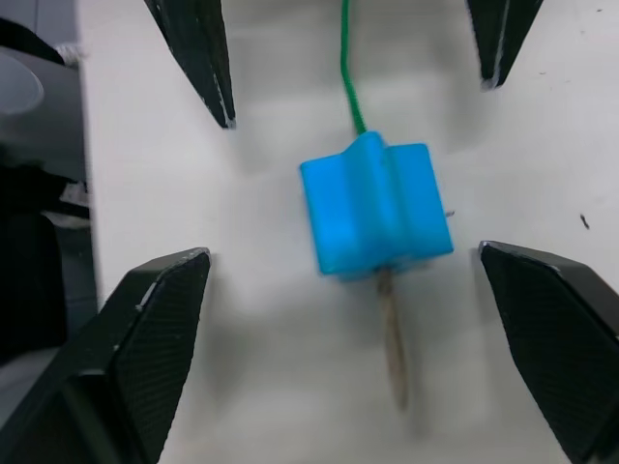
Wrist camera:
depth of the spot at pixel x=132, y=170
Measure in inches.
Roughly 4.6 in
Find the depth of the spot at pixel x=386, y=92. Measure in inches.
Roughly 4.7 in
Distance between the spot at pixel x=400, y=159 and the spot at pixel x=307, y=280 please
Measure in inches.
Roughly 1.6 in
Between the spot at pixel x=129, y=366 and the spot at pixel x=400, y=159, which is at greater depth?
The spot at pixel x=400, y=159
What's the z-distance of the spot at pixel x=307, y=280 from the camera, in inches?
Roughly 4.2 in
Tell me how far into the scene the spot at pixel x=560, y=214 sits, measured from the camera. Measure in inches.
Roughly 4.3 in
